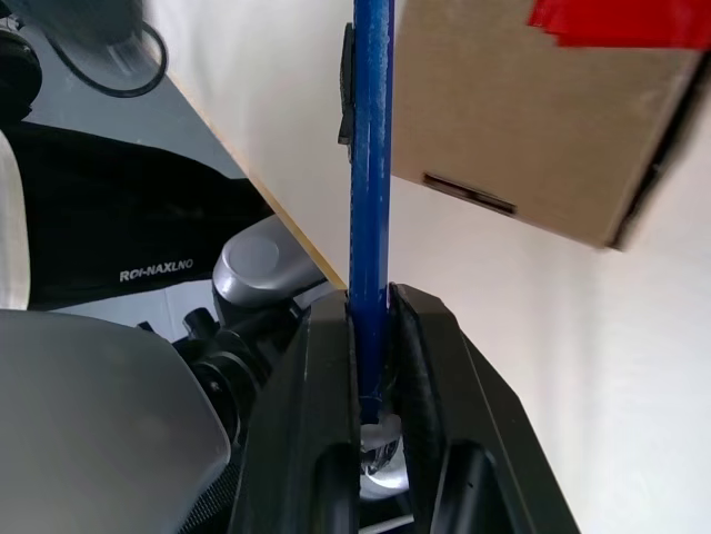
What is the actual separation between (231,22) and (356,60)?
0.282m

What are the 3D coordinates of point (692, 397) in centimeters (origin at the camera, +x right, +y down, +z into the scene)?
(13.6, 5.2, 17.2)

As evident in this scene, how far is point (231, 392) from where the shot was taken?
0.300 m

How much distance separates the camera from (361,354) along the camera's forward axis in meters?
0.086

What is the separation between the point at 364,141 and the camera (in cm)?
8.2

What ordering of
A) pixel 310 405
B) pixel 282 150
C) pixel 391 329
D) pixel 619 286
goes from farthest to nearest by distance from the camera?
pixel 282 150
pixel 619 286
pixel 391 329
pixel 310 405

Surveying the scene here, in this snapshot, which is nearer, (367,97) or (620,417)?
(367,97)

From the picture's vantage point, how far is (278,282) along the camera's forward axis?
1.466ft

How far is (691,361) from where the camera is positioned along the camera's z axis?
171mm

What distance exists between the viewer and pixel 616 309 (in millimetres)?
185

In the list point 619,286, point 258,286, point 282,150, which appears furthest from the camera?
point 258,286

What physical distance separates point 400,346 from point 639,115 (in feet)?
0.320

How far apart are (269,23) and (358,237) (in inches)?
10.40

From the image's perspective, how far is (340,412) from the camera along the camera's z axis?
6.0 cm

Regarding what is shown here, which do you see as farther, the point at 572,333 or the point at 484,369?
the point at 572,333

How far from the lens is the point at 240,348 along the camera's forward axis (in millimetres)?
363

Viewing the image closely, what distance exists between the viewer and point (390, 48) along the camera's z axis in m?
0.082

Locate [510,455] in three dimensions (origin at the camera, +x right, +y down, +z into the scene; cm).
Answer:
(2.2, 2.5, 5.9)

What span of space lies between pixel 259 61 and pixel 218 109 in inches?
2.10

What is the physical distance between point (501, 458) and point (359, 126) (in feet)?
0.196

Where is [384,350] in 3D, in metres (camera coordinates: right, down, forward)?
(0.007, 0.017, 0.086)

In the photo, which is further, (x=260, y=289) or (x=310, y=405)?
(x=260, y=289)
